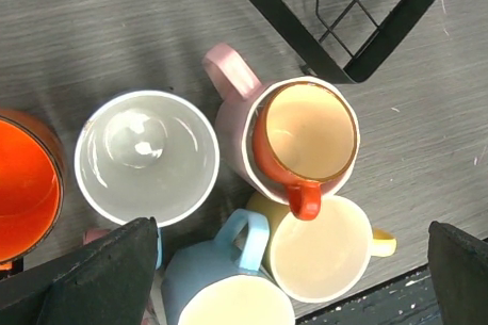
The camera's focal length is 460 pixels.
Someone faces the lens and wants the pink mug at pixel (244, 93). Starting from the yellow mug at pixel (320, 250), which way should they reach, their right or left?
right
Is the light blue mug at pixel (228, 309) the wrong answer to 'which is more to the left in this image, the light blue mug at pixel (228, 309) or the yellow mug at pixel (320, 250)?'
no
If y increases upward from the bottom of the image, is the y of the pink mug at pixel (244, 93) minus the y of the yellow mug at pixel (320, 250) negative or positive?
positive
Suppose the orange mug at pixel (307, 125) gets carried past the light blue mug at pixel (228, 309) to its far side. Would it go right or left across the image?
left
